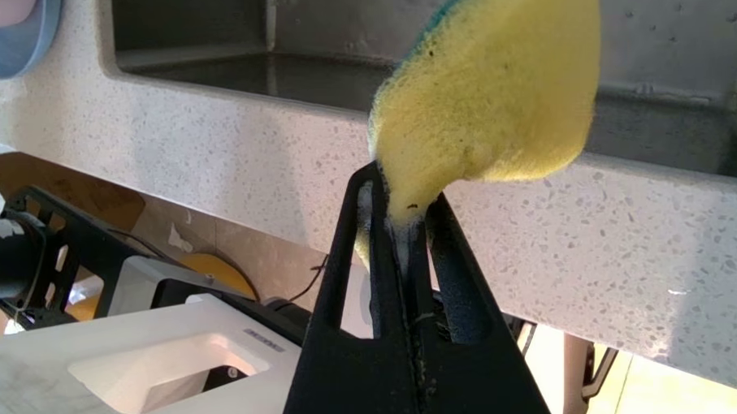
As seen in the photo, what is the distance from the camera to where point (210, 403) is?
31.7 centimetres

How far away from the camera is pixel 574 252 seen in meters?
0.292

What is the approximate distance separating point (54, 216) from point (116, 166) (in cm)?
17.6

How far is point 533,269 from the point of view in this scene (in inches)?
12.01

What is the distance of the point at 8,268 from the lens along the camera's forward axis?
1.745 feet

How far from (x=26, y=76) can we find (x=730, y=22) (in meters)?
0.630

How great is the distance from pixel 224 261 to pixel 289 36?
4.292ft

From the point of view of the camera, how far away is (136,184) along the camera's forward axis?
463 mm

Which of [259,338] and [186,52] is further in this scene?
[186,52]

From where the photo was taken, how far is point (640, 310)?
0.923 feet

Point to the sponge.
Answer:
[496, 89]

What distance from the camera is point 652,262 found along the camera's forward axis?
27.3cm

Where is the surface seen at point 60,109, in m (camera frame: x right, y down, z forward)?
(-0.303, -0.096, 0.495)

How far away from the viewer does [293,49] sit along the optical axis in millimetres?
600

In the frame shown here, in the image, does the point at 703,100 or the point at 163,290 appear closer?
the point at 703,100

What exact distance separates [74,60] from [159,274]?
8.50 inches

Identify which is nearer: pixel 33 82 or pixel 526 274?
pixel 526 274

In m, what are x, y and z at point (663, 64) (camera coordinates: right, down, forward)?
(0.234, -0.114, 0.424)
